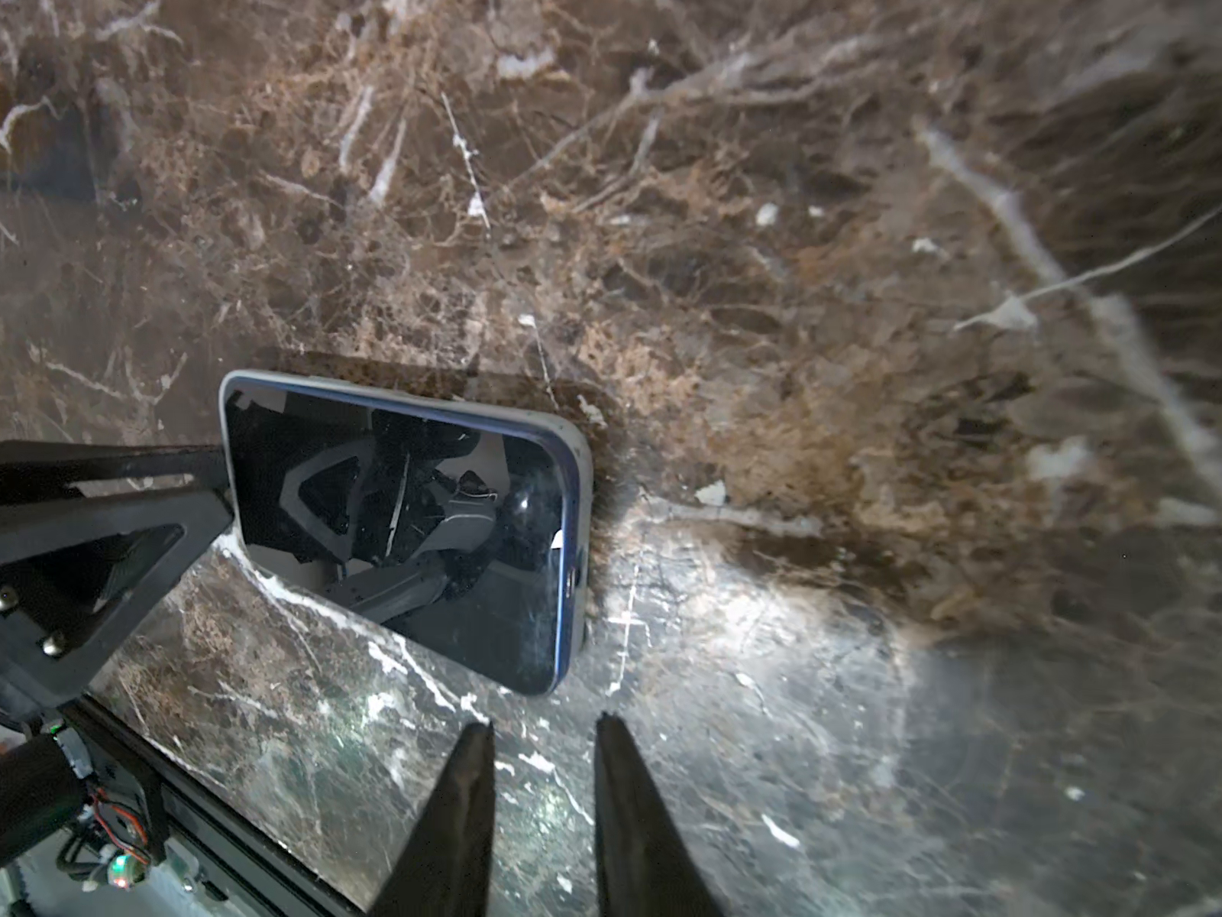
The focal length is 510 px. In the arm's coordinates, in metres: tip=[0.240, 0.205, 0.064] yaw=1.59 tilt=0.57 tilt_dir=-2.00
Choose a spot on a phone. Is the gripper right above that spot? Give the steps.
Phone: at (415, 507)
Going straight down, the gripper lands at: (637, 611)
Error right in the image ≈ -0.066 m
Error up in the image ≈ 0.021 m
Image right, in the arm's axes = (cos(yaw), sin(yaw)) = (cos(1.59), sin(1.59)) = (-0.019, 1.000)
Image up, in the arm's axes = (-sin(yaw), cos(yaw)) = (-1.000, -0.019)
Move = error right × image right + error up × image up = -0.066 × (-0.019, 1.000) + 0.021 × (-1.000, -0.019) = (-0.020, -0.066) m
Goal = tip + move = (0.240, 0.205) + (-0.020, -0.066) = (0.220, 0.139) m
Distance to move = √((-0.020)² + (-0.066)²) = 0.069 m
Lined up (within 0.02 m)? 0.069 ≥ 0.02, so no
